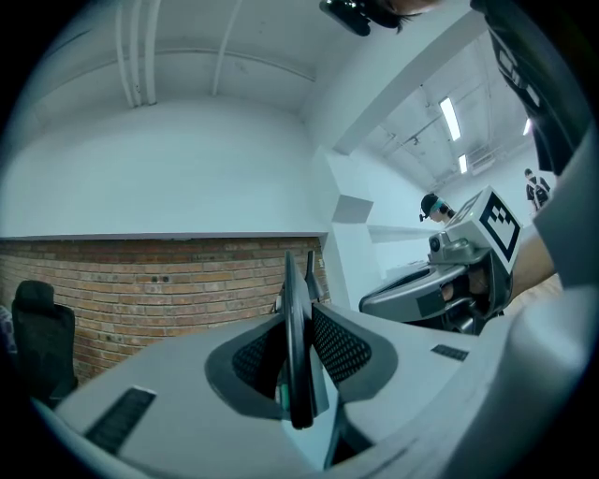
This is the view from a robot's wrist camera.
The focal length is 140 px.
Operator: Depth-wise, pixel x=197, y=196 or pixel x=284, y=185: which comes first?
A) pixel x=197, y=196
B) pixel x=284, y=185
Robot: A
Operator: Can you measure pixel x=284, y=185 to pixel x=299, y=236?
A) 0.22 m
B) 0.39 m
C) 0.67 m
D) 0.13 m
Robot: B
Operator: please estimate depth for pixel x=357, y=215
A) 0.61 m
B) 1.98 m
C) 1.10 m
D) 0.34 m
Robot: C
Operator: Pixel x=201, y=237 and pixel x=362, y=260: which one is nearer to the camera?
A) pixel x=362, y=260
B) pixel x=201, y=237
Robot: B
